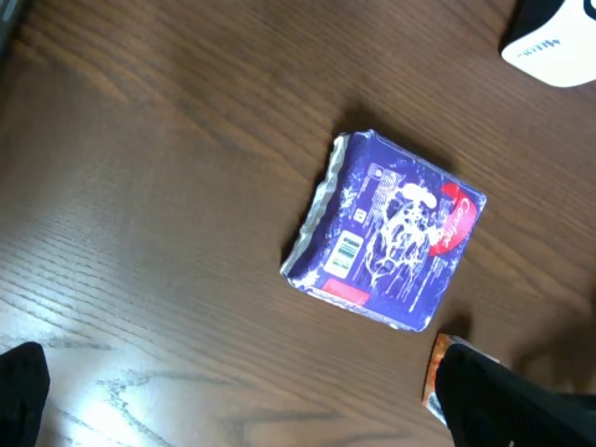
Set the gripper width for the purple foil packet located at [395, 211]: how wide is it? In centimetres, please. Roughly 12.4 cm.
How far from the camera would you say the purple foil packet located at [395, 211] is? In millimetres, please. Maybe 300 mm.
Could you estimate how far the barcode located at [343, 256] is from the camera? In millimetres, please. Close to 296 mm.
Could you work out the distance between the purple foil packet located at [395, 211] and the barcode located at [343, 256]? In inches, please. Approximately 2.0 in.
